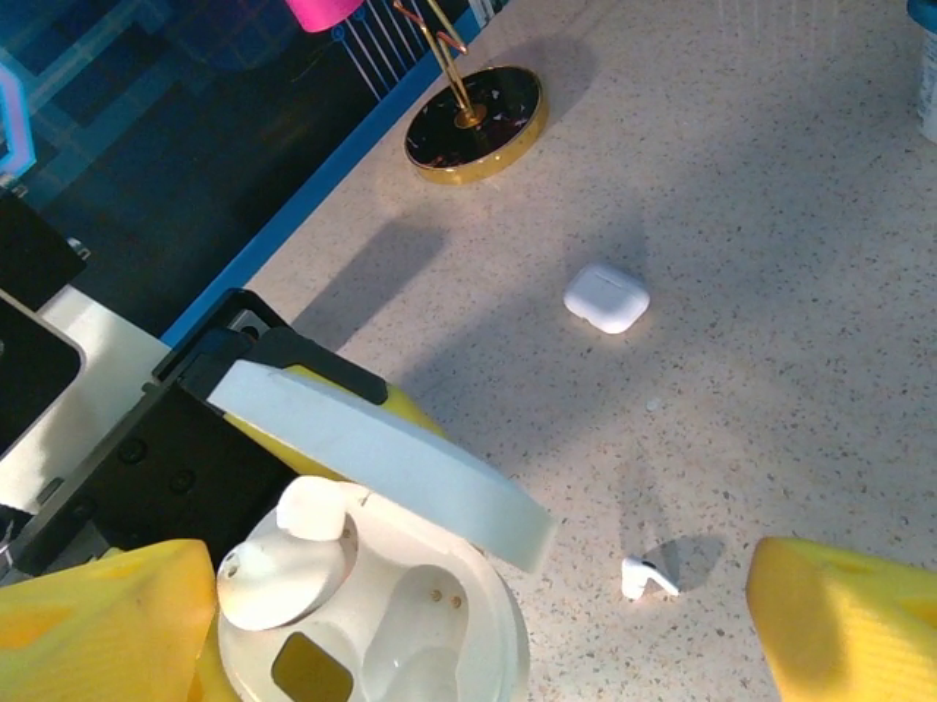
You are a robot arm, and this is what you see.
### If things can only be pushed leftward in the camera's view, which of the small white earbud at pixel (x=636, y=571) or the lid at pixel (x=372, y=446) should be pushed to widen the gap between them?
the lid

### If columns are counted from the image's left edge, is the small white earbud at pixel (x=636, y=571)'s column number minus the lid's negative or positive?
positive

### If the lid gets picked up only if it is not closer to the camera than the small white earbud at pixel (x=636, y=571), does the lid get picked up?
no

### Were the photo printed and hung upside down on a wall, which of the small white earbud at pixel (x=636, y=571) or the lid would be seen nearer the ceiling?
the small white earbud

### Of the small white earbud at pixel (x=636, y=571) and the lid, is the small white earbud at pixel (x=636, y=571) the one that isn't nearer the camera?
yes

